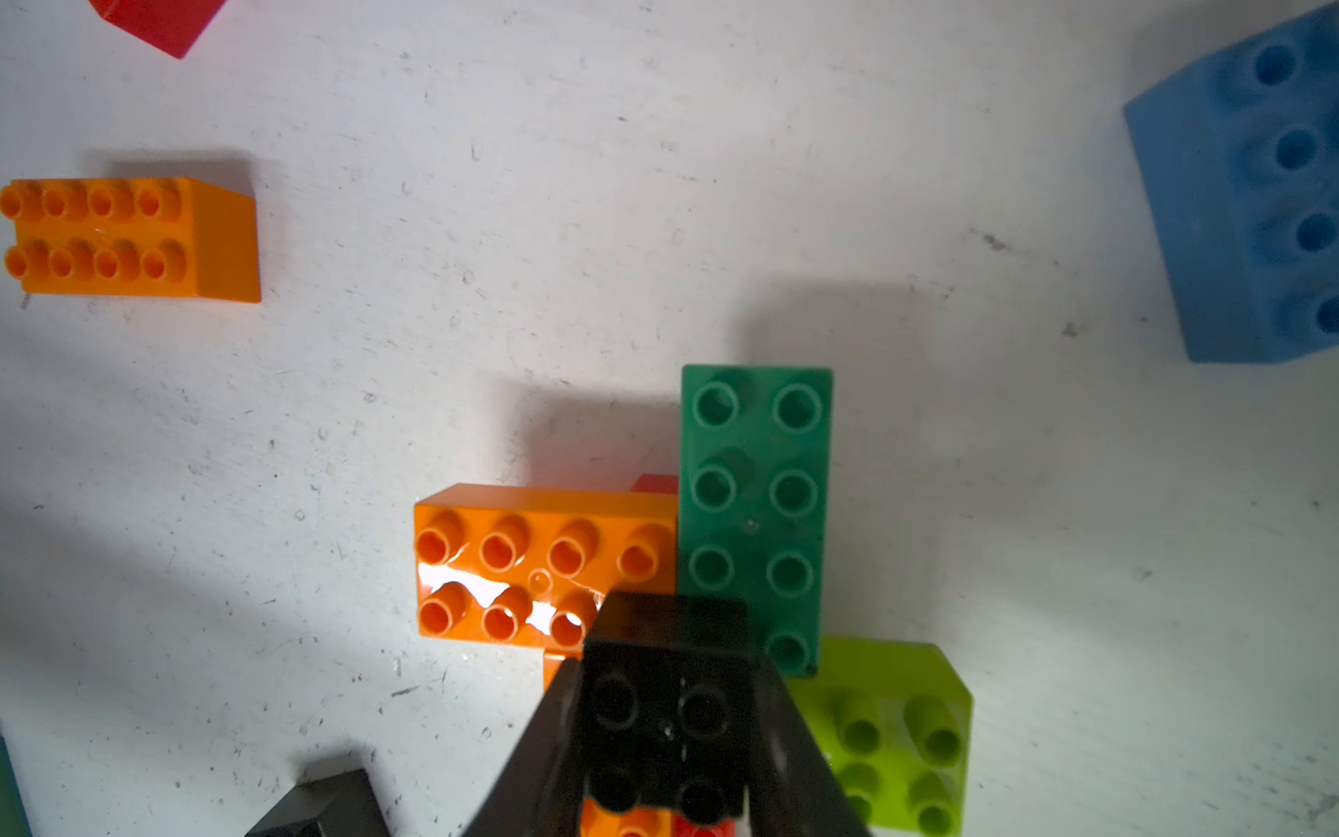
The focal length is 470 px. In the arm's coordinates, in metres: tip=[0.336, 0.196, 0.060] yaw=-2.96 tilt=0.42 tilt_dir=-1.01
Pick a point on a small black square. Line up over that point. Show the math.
Small black square: pixel (667, 730)
Going straight down, the gripper lands at: (668, 681)
Error right in the image ≈ 0.002 m
Error up in the image ≈ -0.002 m
Image right, in the arm's axes = (cos(yaw), sin(yaw)) = (cos(-2.96), sin(-2.96)) = (-0.984, -0.181)
Image up, in the arm's axes = (-sin(yaw), cos(yaw)) = (0.181, -0.984)
Move = error right × image right + error up × image up = 0.002 × (-0.984, -0.181) + (-0.002) × (0.181, -0.984) = (-0.002, 0.002) m
Goal = tip + move = (0.336, 0.196) + (-0.002, 0.002) = (0.334, 0.198) m
Distance to move = √((-0.002)² + 0.002²) = 0.003 m
Already lined up (within 0.02 m)? 0.003 < 0.02, so yes
